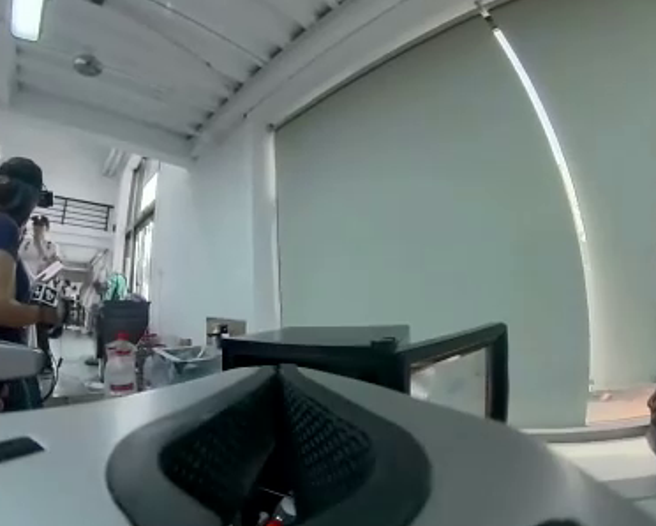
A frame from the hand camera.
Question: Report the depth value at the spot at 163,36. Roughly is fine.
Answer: Roughly 1.3 m from the viewpoint.

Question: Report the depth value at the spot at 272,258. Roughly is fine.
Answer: Roughly 1.9 m from the viewpoint.

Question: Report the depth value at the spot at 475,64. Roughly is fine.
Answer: Roughly 1.1 m from the viewpoint.

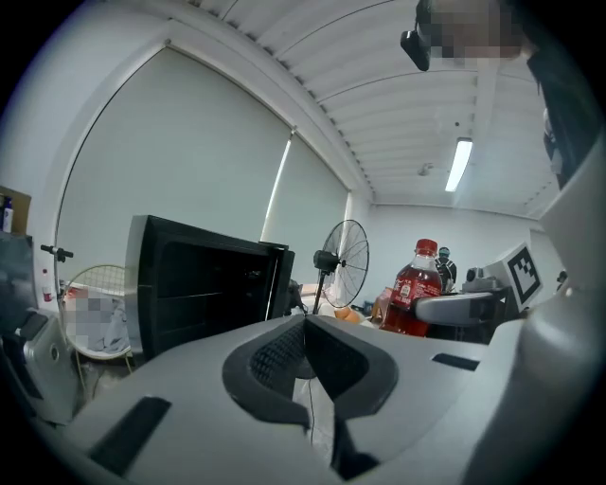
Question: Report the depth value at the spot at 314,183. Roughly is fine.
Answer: Roughly 2.0 m from the viewpoint.

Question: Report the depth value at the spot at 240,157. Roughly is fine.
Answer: Roughly 1.2 m from the viewpoint.

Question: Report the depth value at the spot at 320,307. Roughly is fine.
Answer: Roughly 1.9 m from the viewpoint.

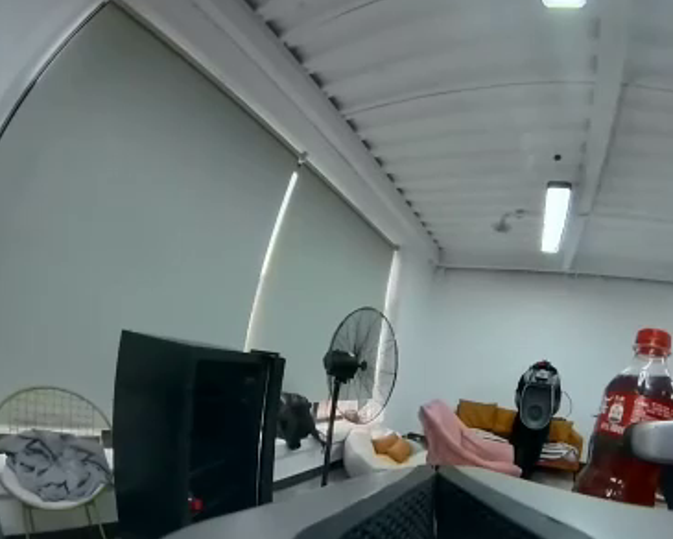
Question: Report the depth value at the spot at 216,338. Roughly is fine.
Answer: Roughly 1.8 m from the viewpoint.

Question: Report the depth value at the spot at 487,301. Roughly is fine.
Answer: Roughly 3.7 m from the viewpoint.

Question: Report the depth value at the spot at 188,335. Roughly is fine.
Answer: Roughly 1.7 m from the viewpoint.

